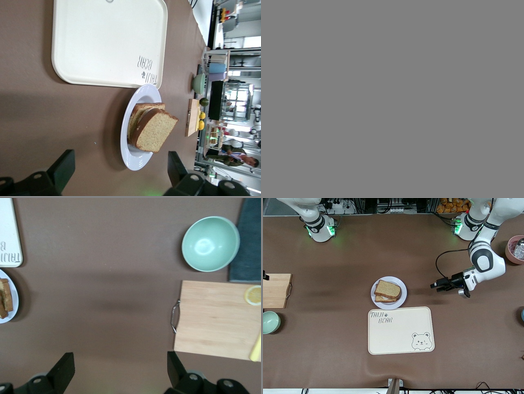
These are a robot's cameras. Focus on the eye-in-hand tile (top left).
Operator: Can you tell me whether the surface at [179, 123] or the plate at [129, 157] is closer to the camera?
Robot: plate at [129, 157]
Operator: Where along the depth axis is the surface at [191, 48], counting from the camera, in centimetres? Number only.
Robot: 87
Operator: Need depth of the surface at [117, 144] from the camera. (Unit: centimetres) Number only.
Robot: 36
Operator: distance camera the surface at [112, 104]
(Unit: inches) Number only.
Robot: 13
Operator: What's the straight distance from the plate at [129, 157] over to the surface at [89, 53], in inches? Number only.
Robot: 9
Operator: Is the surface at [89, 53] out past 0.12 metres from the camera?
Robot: yep
